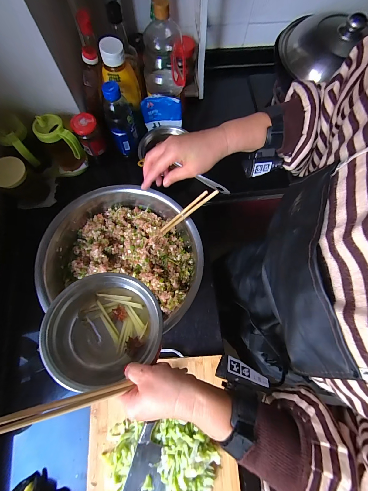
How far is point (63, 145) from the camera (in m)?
0.56
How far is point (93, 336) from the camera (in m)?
0.31
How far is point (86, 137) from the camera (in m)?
0.57
